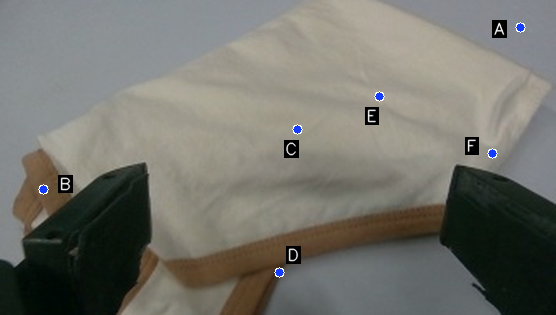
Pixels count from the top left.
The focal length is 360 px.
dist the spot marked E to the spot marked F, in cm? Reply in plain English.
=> Best guess: 6.4 cm.
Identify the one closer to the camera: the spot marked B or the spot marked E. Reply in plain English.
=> the spot marked B
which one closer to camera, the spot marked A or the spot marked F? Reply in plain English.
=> The spot marked F, by the look of it.
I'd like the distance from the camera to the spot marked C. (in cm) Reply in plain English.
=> Looks like 19.7 cm.
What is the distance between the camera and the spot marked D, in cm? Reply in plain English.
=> Depth: 15.5 cm.
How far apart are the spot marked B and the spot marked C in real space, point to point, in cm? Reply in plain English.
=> Around 12.8 cm, point to point.
